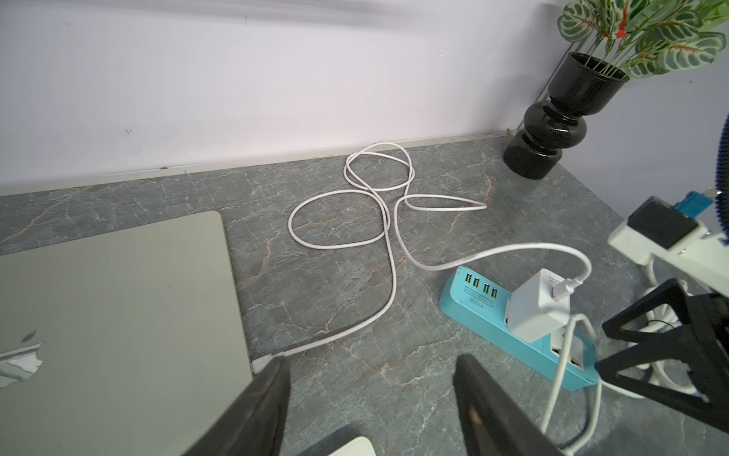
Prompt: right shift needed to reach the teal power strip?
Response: Yes

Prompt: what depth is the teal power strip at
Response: The depth is 0.279 m.

